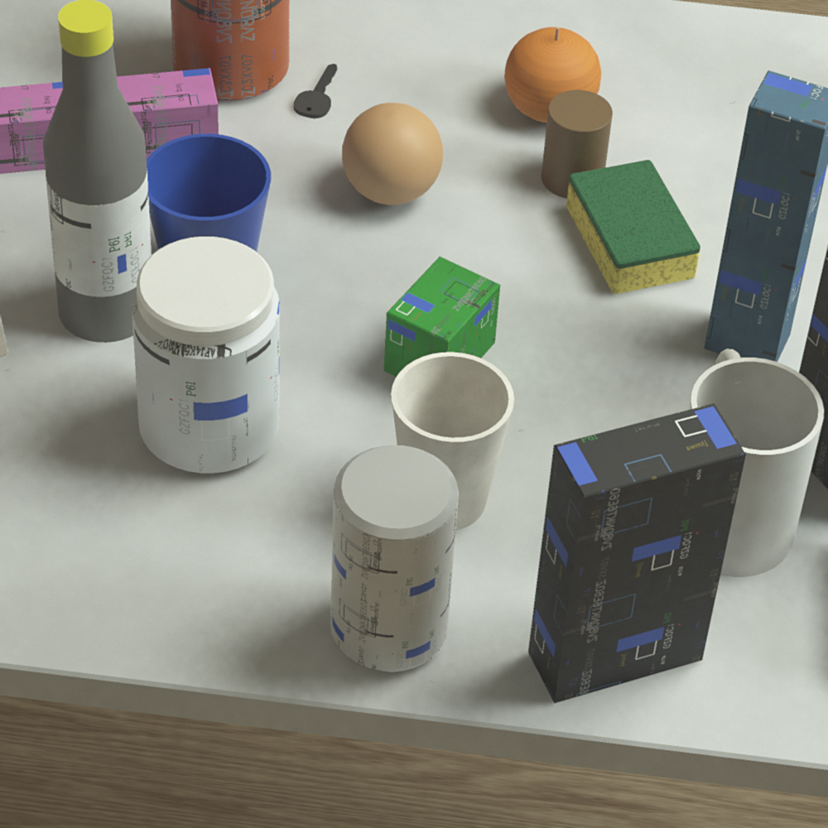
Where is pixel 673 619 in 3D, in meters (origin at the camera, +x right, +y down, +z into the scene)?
(0.141, 0.112, 1.322)

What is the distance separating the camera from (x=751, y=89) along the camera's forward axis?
1709mm

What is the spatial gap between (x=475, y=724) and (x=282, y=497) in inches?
7.66

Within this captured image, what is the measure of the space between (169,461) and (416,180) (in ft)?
0.881

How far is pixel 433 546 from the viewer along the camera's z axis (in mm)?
1276

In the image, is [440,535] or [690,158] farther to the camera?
[690,158]

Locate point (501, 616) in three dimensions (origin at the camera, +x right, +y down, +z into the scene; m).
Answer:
(0.050, 0.115, 1.380)

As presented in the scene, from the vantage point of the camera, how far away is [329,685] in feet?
4.402

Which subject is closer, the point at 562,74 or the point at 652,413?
the point at 652,413

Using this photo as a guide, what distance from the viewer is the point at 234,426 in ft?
4.632

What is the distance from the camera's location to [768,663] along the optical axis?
4.477 ft

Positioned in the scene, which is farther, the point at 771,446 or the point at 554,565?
the point at 771,446

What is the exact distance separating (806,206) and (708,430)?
23.0 cm

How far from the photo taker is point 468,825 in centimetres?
231.7

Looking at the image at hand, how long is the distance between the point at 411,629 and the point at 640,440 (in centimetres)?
17.6

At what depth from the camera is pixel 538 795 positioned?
2.344 meters

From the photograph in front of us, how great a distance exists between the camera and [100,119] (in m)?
1.398
